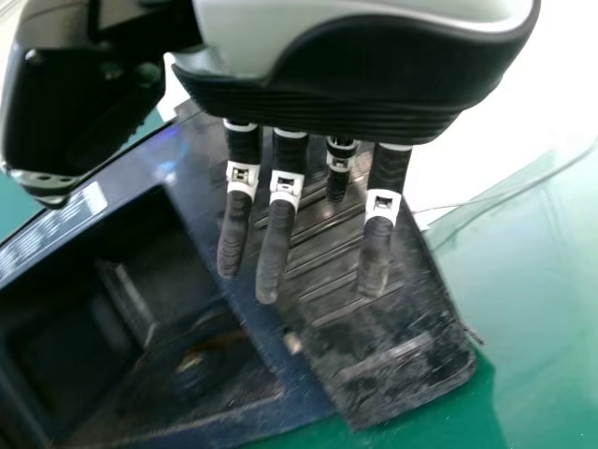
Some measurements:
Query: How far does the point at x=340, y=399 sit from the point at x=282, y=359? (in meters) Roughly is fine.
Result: 0.05 m
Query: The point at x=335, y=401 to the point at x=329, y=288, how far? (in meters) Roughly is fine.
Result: 0.07 m
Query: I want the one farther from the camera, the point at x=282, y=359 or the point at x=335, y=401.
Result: The point at x=282, y=359
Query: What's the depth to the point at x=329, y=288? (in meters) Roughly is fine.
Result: 0.18 m
